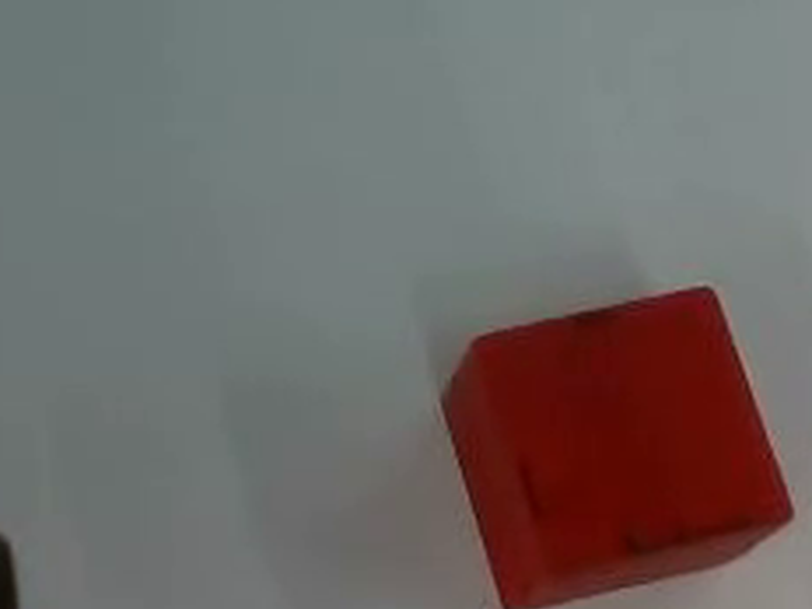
[request] Looking at the picture, what's the actual width of the red block?
[reply] 6.3 cm
[request] How far into the scene is the red block, counting from the camera?
[reply] 41.4 cm
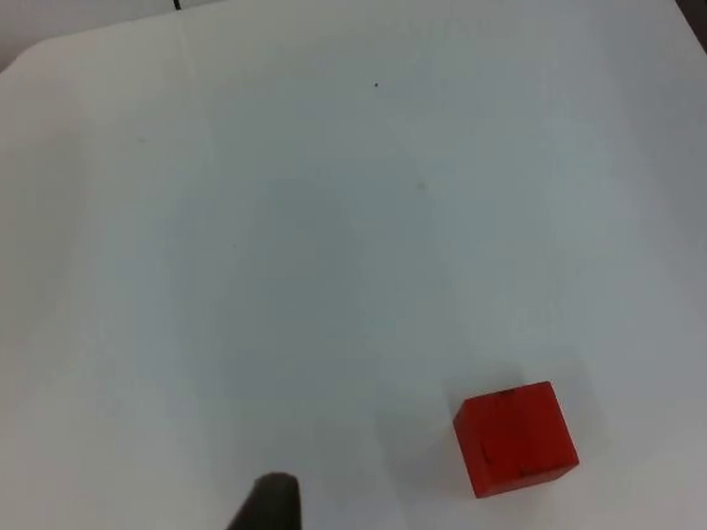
[request] How far into the scene is the red block, counting from the camera?
[reply] 41.4 cm
